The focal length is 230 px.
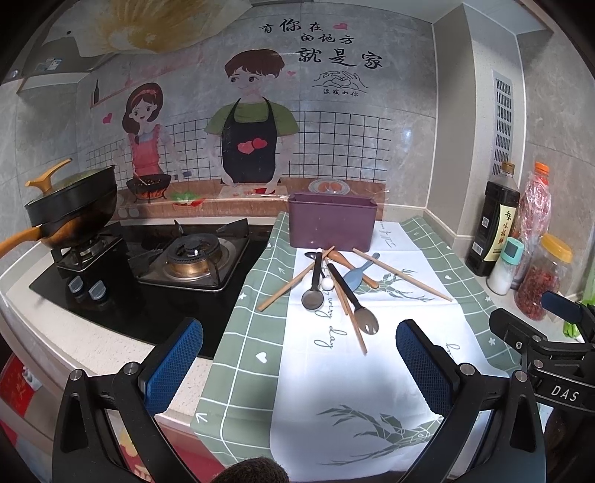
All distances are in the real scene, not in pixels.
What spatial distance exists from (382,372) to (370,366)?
0.056 feet

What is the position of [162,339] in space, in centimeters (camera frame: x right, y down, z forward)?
(-19.3, 12.5, 26.6)

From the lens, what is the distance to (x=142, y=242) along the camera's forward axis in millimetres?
528

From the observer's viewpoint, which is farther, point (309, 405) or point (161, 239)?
point (161, 239)

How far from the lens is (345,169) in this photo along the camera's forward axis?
605mm

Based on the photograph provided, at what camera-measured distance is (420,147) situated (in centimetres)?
54.8

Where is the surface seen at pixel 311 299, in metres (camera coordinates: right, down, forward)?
(0.020, 0.072, 0.338)

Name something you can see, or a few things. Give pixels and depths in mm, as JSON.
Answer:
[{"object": "cloth", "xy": [335, 372], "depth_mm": 241}, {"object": "purple box", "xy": [332, 223], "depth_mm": 470}]

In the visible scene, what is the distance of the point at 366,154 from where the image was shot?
0.578 m

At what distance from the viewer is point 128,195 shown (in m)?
0.671

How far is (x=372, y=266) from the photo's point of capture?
446 millimetres

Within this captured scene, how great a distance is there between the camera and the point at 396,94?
48.0 cm

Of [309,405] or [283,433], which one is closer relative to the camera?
[283,433]

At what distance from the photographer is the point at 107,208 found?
48.1 centimetres

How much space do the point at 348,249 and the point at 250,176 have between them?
35.6 centimetres

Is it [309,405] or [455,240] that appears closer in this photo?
[309,405]

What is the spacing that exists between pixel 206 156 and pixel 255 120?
0.181 m

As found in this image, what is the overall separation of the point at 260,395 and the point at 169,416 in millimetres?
111
